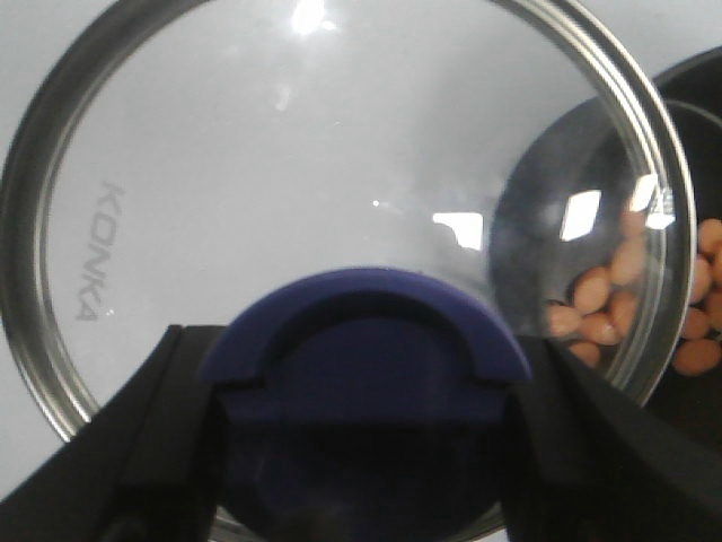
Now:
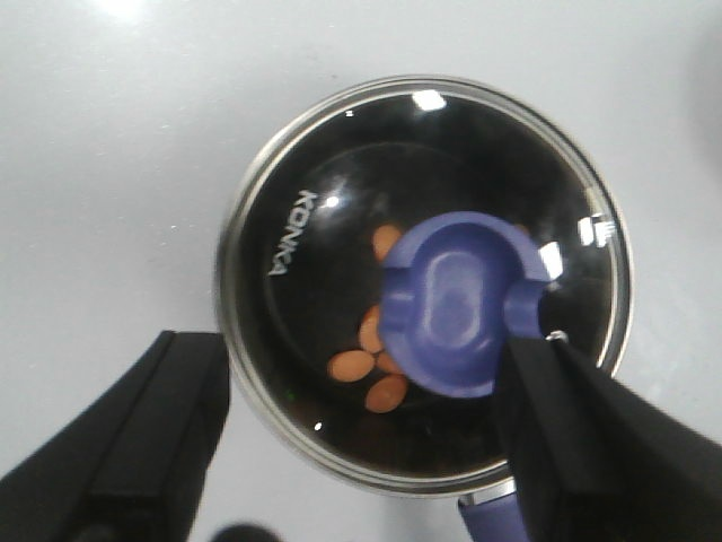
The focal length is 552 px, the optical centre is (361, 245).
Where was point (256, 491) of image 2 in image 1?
hidden
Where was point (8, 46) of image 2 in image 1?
out of view
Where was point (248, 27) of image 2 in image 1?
out of view
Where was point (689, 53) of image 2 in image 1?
out of view
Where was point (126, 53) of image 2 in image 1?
out of view
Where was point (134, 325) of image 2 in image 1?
[363, 221]
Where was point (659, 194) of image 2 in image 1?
out of view
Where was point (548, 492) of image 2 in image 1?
on the gripper
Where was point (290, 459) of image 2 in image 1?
hidden
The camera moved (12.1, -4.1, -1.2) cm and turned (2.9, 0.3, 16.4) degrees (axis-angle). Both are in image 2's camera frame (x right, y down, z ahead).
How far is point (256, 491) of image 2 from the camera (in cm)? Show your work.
Same point in image 1: hidden, so can't triangulate
Depth ≈ 31.4 cm
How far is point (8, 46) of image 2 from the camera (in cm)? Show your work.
Same point in image 1: out of view, so can't triangulate
Depth ≈ 29.0 cm
